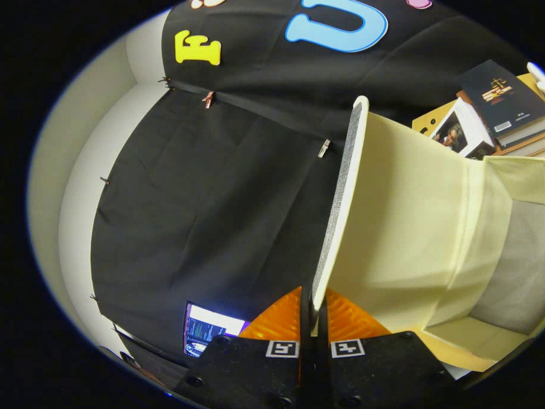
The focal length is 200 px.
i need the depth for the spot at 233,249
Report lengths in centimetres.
That's 90.6cm.
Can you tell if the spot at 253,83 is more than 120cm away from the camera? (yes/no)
no
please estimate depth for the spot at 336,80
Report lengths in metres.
The spot at 336,80 sits about 0.601m away.
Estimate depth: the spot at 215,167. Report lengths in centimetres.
97.7cm, roughly.
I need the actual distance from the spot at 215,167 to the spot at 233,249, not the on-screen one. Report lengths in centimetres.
Estimated: 47.5cm.
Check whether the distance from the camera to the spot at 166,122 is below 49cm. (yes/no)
no
